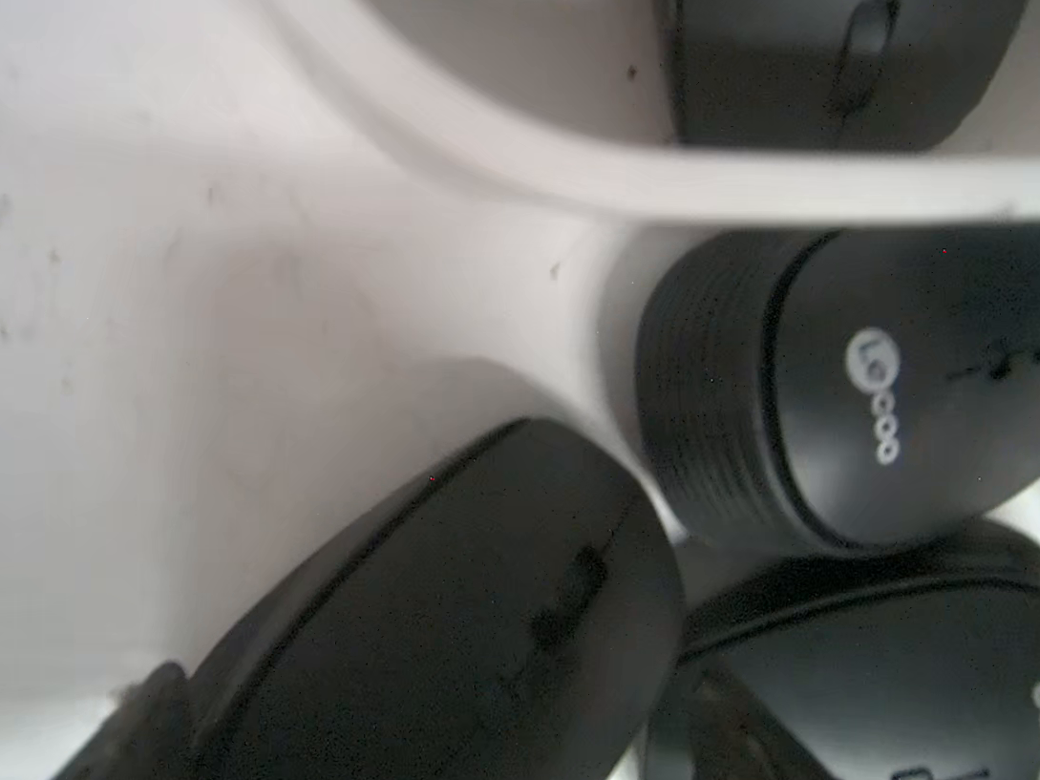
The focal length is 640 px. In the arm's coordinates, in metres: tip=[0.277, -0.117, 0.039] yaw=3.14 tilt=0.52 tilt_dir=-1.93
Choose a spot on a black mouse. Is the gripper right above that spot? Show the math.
Black mouse: at (419, 711)
Going straight down, the gripper lands at: (437, 691)
Gap right in the image ≈ -0.003 m
Gap up in the image ≈ -0.001 m
Image right, in the arm's axes = (cos(yaw), sin(yaw)) = (cos(3.14), sin(3.14)) = (-1.000, 0.002)
Image up, in the arm's axes = (-sin(yaw), cos(yaw)) = (-0.002, -1.000)
Move = gap right * image right + gap up * image up = -0.003 * (-1.000, 0.002) + (-0.001) * (-0.002, -1.000) = (0.003, 0.001) m
Target = tip + move = (0.277, -0.117) + (0.003, 0.001) = (0.280, -0.116) m
Distance to move = sqrt(0.003^2 + 0.001^2) = 0.003 m
Lined up (within 0.02 m)? 0.003 < 0.02, so yes
